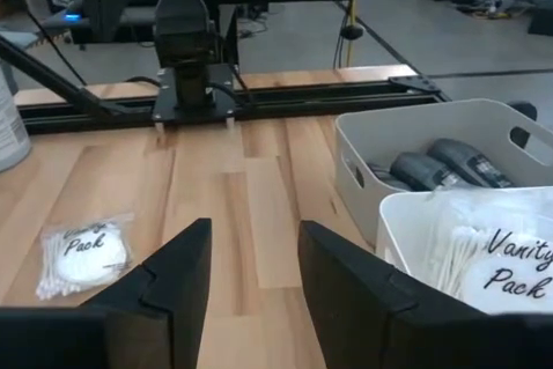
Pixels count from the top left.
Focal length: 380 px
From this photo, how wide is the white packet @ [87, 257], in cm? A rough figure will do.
8 cm.
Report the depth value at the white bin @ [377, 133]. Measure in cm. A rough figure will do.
42 cm.
